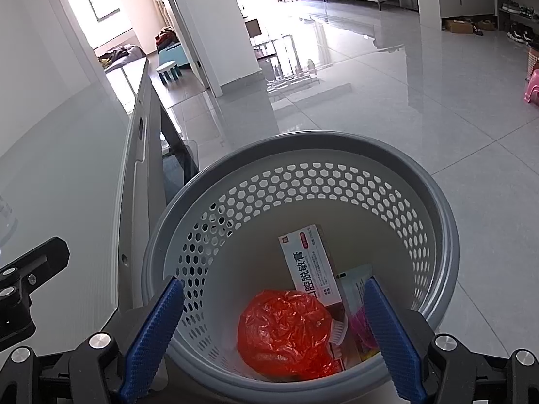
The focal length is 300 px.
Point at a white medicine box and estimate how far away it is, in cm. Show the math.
Position in the image: (310, 264)
Endpoints: (296, 230), (322, 303)
Size in pixels = sqrt((322 - 296)^2 + (303 - 230)^2) = 77 px
Real size ≈ 9.5 cm
Depth = focal length * real size / size in pixels = 300 * 9.5 / 77 = 37.0 cm
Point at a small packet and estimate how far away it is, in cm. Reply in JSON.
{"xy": [352, 290], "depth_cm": 36.3}
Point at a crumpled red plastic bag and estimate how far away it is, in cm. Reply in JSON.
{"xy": [286, 334], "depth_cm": 30.6}
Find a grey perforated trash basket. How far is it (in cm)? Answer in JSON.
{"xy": [441, 220], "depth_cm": 19.6}
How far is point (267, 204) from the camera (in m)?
0.35
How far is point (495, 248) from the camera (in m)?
0.86
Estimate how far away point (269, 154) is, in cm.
31.7
